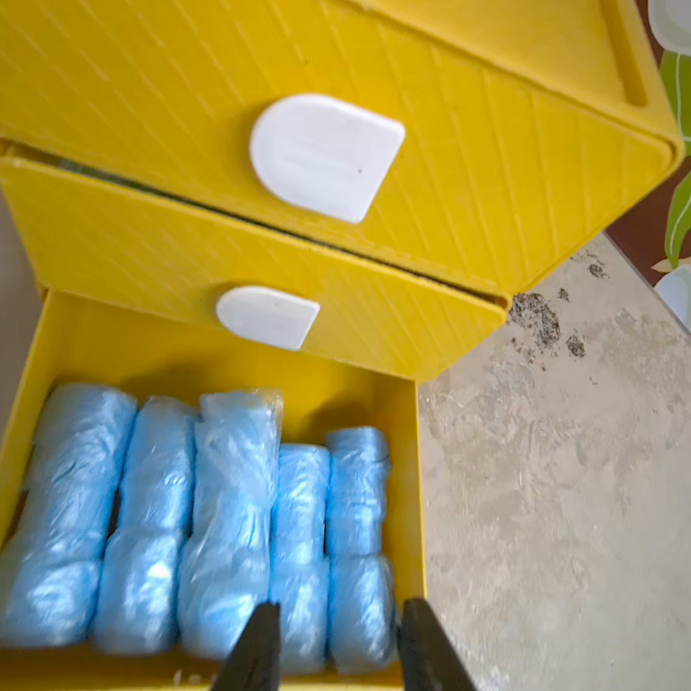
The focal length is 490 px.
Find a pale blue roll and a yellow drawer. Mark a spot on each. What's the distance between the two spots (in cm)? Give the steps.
Pale blue roll: at (156, 485), depth ~ 22.5 cm
Yellow drawer: at (142, 251), depth ~ 17.5 cm
Gap across the image ~ 9.3 cm
Depth gap = 22.5 - 17.5 = 5.0 cm
Straight-line distance = sqrt(gap across the image**2 + depth gap**2) = sqrt(9.3**2 + 5.0**2) = 10.6 cm
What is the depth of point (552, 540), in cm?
32.8
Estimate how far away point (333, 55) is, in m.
0.113
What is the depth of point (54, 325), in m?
0.229
